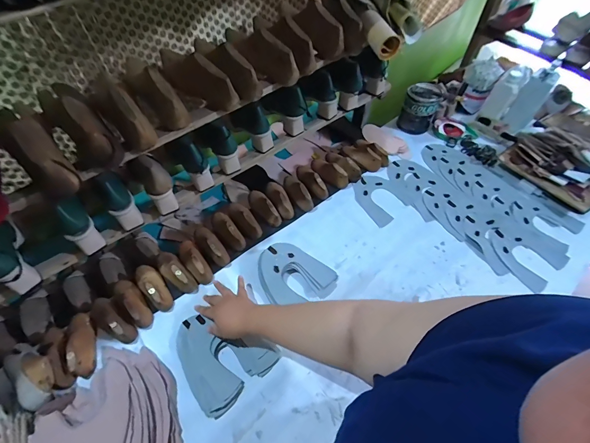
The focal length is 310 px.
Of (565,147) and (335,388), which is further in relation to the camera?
(565,147)

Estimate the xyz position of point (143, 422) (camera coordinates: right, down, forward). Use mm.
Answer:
(-275, 365, 561)

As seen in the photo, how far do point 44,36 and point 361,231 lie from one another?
2.813 feet

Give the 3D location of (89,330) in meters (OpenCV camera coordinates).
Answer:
(-0.449, 0.239, 0.674)

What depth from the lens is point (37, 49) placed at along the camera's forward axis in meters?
0.672

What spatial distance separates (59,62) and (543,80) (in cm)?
129.2

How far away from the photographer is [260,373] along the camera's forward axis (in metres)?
0.638

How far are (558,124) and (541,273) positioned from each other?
20.21 inches

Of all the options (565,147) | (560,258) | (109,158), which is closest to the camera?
(109,158)

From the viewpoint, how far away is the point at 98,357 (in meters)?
0.651

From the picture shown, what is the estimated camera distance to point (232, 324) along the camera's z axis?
0.599 m

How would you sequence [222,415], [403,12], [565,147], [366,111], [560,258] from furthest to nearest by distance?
[366,111], [565,147], [560,258], [403,12], [222,415]

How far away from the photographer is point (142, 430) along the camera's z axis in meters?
0.554

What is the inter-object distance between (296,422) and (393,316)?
1.159 ft

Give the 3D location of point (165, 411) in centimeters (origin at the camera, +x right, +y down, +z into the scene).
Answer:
(-24.4, 35.7, 58.0)

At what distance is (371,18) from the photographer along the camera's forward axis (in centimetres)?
69.8

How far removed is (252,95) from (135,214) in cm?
37.4

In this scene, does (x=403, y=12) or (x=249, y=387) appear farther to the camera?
(x=403, y=12)

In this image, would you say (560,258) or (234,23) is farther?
(234,23)

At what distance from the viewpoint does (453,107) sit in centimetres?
105.3

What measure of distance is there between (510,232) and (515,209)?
0.283 feet

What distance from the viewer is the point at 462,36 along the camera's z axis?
1.988 m

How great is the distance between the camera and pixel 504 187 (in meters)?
0.905
